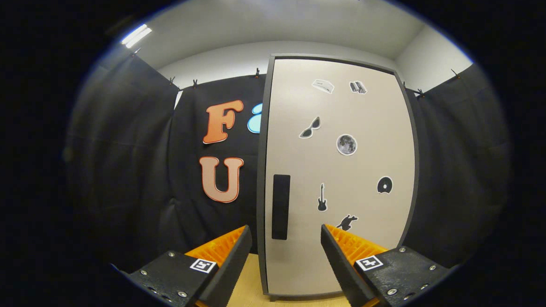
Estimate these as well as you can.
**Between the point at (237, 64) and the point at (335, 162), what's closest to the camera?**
The point at (335, 162)

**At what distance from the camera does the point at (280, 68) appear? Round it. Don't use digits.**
Thirty-two centimetres

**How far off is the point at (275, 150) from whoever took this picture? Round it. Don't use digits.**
Thirty centimetres

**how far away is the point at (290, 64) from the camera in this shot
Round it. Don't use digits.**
Thirty-two centimetres

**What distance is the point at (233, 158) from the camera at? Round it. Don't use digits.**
Eighty-seven centimetres

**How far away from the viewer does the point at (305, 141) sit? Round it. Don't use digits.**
Twenty-nine centimetres

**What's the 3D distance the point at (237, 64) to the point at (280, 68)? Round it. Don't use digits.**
One hundred six centimetres

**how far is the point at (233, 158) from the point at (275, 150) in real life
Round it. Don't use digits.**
Sixty-two centimetres

